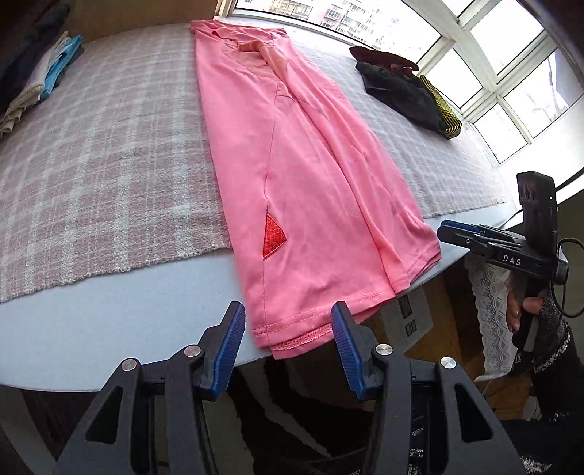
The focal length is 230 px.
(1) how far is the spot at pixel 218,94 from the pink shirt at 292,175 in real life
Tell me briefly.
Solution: Around 14.1 cm, point to point.
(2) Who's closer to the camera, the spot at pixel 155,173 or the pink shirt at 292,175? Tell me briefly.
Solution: The spot at pixel 155,173, I think.
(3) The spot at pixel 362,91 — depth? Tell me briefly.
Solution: About 35.2 cm.
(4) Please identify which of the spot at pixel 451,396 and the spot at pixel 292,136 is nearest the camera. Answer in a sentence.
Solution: Pretty sure it's the spot at pixel 451,396.
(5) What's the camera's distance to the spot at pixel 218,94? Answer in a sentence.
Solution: Its depth is about 20.7 cm.
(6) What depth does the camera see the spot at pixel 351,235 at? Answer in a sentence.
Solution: It's roughly 20.1 cm from the lens.
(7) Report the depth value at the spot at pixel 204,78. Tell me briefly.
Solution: Approximately 21.2 cm.
